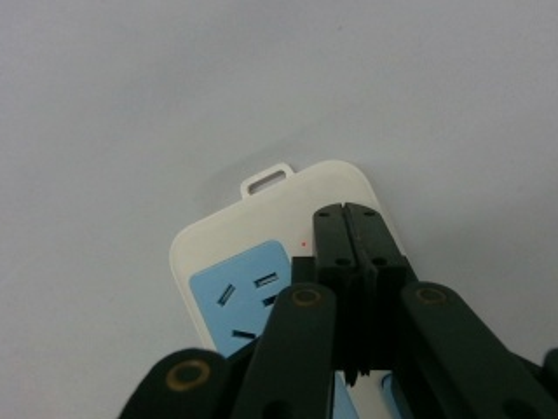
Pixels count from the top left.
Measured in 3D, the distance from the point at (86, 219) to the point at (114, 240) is 1.6 cm.
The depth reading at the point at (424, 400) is 6.2 cm.
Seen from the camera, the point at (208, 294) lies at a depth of 12.4 cm.
